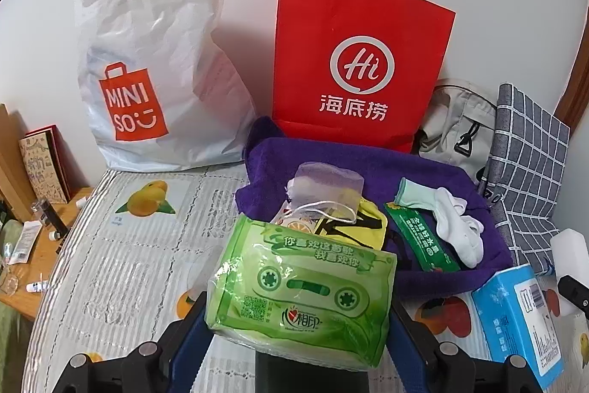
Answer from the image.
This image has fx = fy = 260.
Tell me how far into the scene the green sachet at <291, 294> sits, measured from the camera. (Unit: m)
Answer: 0.099 m
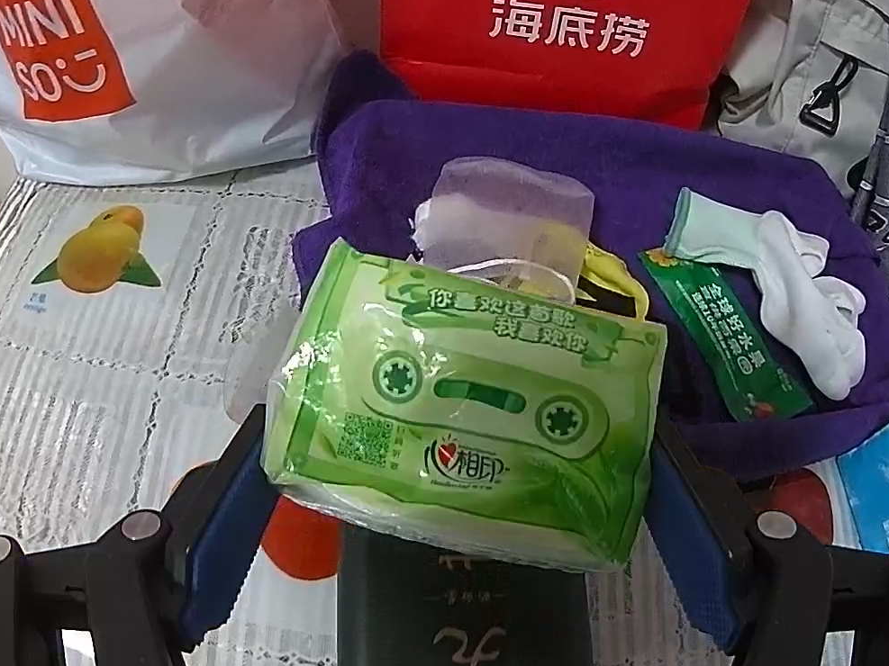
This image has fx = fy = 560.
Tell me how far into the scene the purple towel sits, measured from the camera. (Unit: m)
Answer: 0.307 m
